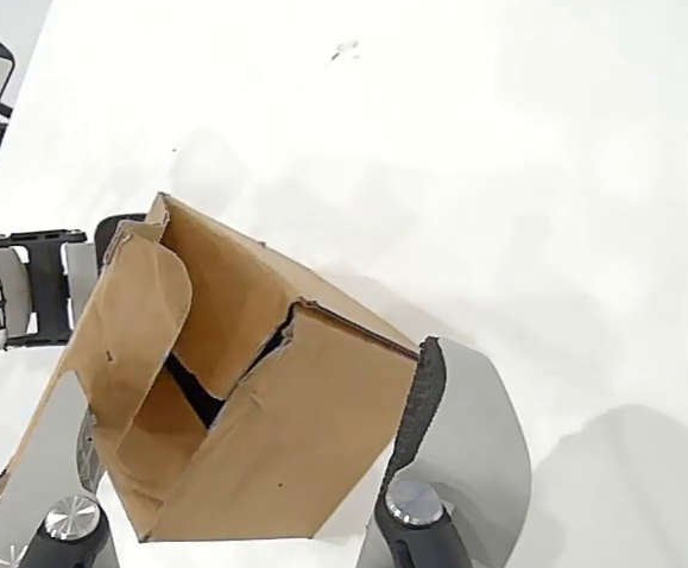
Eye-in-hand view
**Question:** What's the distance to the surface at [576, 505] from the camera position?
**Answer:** 16.4 cm

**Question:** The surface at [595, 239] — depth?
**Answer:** 18.6 cm

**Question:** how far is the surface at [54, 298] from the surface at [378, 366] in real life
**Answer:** 15.2 cm

